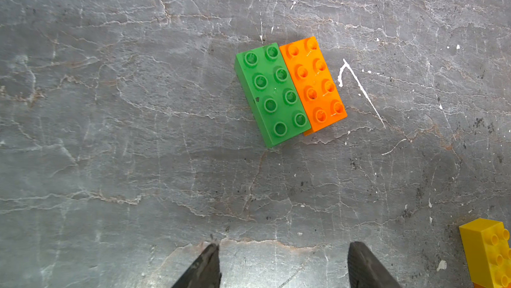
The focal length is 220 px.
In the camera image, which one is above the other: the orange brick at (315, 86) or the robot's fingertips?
the orange brick at (315, 86)
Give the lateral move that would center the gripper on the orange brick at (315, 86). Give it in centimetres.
right: 2.2 centimetres
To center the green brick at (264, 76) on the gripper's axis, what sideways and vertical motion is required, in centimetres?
left: 1.5 centimetres, up: 5.7 centimetres
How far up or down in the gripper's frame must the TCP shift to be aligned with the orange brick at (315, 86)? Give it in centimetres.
up: 4.7 centimetres
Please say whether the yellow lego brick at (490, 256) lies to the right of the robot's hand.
yes
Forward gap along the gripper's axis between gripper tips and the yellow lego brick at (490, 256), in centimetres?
roughly 6.1 centimetres
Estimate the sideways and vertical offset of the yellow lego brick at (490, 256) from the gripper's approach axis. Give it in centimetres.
right: 17.8 centimetres, down: 8.4 centimetres
